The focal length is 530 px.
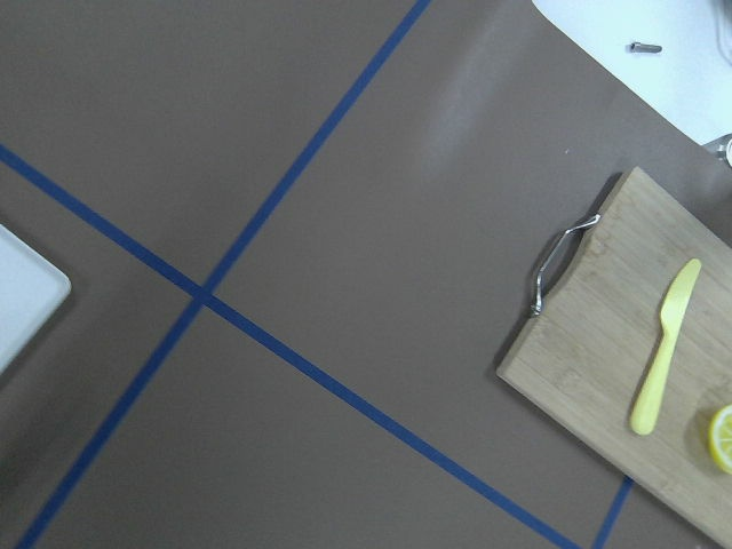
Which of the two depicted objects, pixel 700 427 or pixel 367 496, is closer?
pixel 367 496

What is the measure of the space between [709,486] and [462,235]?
0.321 metres

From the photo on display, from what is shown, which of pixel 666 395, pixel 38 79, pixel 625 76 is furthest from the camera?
pixel 625 76

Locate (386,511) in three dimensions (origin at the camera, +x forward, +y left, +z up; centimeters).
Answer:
(43.7, -1.6, -19.2)

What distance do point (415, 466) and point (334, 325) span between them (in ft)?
0.446

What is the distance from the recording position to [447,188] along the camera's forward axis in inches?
18.68

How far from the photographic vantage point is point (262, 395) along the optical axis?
426 mm

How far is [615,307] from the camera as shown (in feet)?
1.571

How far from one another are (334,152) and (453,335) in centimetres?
18.9

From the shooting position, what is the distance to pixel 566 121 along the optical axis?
0.505 m

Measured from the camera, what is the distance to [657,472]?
0.472 meters

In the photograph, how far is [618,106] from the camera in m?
0.517

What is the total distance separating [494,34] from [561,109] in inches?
3.69

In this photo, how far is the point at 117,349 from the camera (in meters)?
0.408

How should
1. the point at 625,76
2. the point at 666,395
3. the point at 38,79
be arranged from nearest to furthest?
the point at 38,79, the point at 666,395, the point at 625,76

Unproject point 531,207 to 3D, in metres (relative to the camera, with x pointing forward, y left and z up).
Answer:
(0.489, -0.151, 0.064)

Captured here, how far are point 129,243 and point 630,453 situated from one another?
0.459 metres

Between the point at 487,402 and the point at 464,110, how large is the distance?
26.2cm

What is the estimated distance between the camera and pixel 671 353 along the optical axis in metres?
0.486

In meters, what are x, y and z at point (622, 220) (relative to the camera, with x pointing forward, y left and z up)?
(0.489, -0.235, 0.053)

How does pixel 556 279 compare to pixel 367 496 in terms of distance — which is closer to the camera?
pixel 367 496

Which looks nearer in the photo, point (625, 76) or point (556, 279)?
point (556, 279)

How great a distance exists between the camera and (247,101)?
0.446 meters
